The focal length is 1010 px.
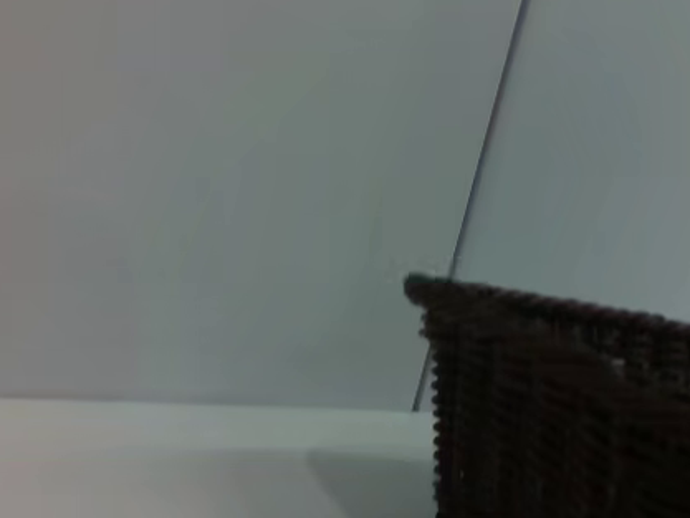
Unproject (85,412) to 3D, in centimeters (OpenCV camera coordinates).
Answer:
(-14.0, 8.3, 54.0)

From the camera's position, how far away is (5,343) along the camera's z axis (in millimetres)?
524

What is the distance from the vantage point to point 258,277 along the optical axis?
56.6cm

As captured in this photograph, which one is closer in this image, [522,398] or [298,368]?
[522,398]

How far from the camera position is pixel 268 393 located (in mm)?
596

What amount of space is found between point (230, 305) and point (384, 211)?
0.341 ft

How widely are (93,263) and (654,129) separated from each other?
350 millimetres

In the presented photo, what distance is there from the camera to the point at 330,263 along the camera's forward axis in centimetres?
58.1

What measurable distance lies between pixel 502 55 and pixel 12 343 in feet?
1.025

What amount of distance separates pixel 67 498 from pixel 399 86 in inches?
10.97

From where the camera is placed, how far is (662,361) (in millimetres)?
519

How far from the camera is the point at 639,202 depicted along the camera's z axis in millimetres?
647

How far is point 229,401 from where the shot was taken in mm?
588

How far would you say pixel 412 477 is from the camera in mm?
553

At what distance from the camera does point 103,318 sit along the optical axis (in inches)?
21.24

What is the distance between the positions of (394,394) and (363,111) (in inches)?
7.26

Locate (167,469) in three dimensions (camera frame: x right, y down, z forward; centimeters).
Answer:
(-8.7, 10.4, 49.6)

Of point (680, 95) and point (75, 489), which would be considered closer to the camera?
point (75, 489)

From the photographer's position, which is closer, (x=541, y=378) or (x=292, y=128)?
(x=541, y=378)

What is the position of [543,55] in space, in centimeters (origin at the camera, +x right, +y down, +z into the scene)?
(11.4, -11.7, 58.6)

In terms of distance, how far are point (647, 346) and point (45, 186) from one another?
1.030 feet
